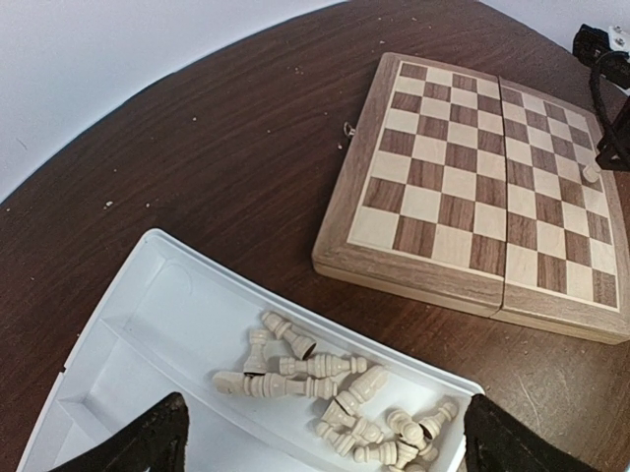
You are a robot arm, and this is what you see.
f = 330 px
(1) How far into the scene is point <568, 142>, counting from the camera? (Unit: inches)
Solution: The z-distance from the camera to point <568, 142> is 11 inches.
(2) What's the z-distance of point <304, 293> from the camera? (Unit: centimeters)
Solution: Point <304, 293> is at a depth of 25 centimeters.
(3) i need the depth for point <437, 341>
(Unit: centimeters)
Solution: The distance from the camera to point <437, 341> is 23 centimeters.
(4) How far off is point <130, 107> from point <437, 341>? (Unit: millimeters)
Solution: distance from point <437, 341> to point <130, 107> is roughly 465 millimeters
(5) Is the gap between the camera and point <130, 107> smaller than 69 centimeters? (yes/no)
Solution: yes
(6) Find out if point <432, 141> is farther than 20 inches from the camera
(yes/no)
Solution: no
